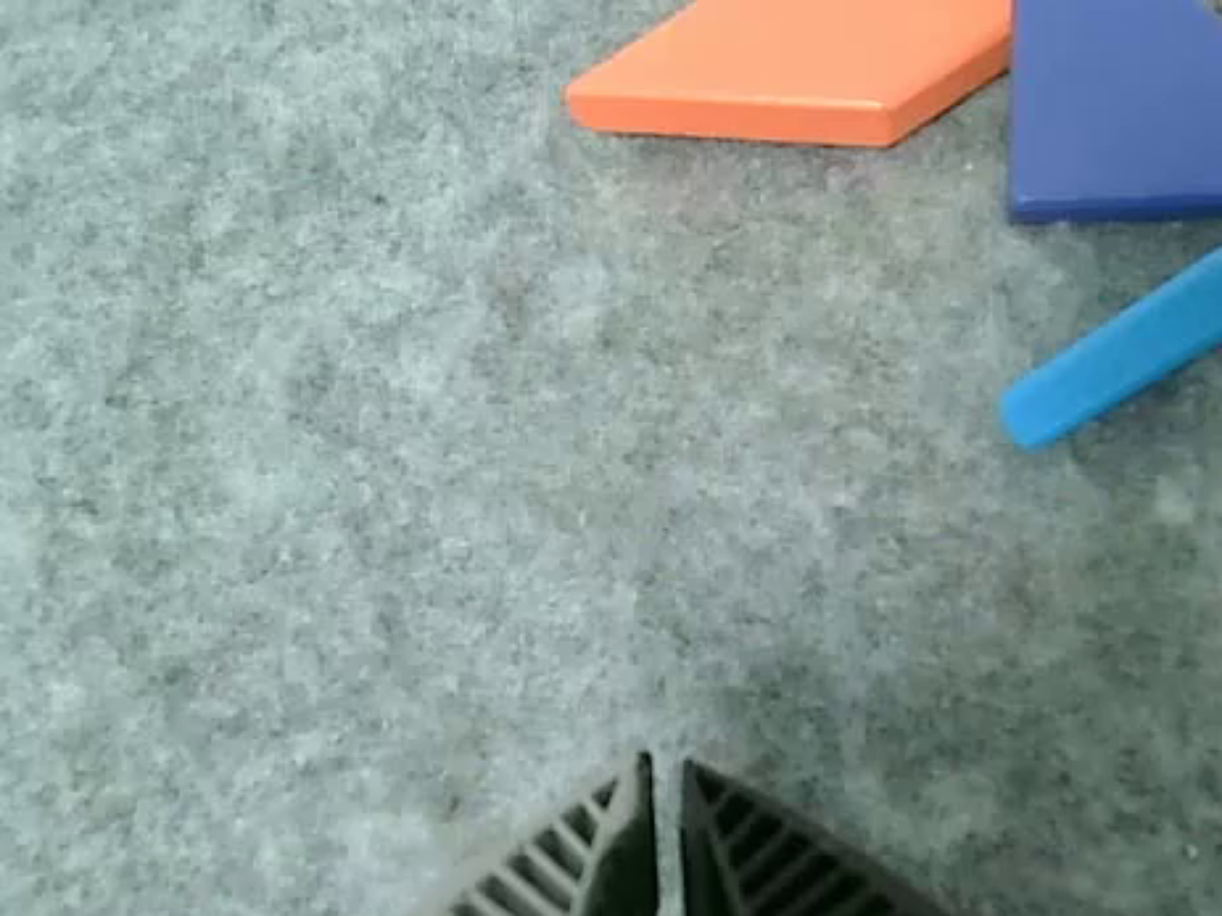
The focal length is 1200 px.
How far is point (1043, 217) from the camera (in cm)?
14.1
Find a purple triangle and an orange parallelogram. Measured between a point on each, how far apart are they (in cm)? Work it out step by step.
Purple triangle: pixel (1152, 104), depth ≈ 13.9 cm
Orange parallelogram: pixel (795, 56), depth ≈ 15.0 cm
Gap in the image plane ≈ 4.2 cm
Depth gap = 15.0 - 13.9 = 1.1 cm
Distance = √(gap in the image plane² + depth gap²) = √(4.2² + 1.1²) = 4.3 cm
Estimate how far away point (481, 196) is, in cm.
16.0
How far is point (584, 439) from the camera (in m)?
0.148
